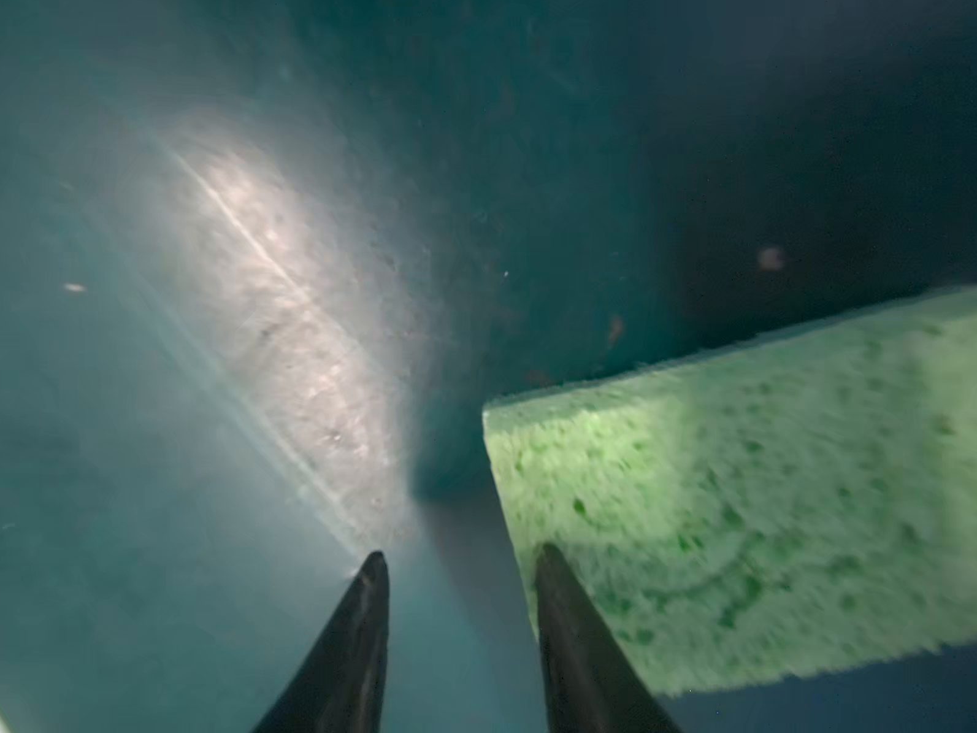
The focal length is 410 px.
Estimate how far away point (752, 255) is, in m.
0.097
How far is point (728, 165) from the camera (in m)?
0.093
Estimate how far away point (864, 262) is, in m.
0.096
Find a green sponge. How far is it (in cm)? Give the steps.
Location: (784, 498)
Edges: (758, 344), (832, 670)
Size in pixels = sqrt((832 - 758)^2 + (670 - 344)^2) = 334 px
True size: about 7.2 cm
Distance from the camera = focal length * true size / size in pixels = 410 * 7.2 / 334 = 8.8 cm
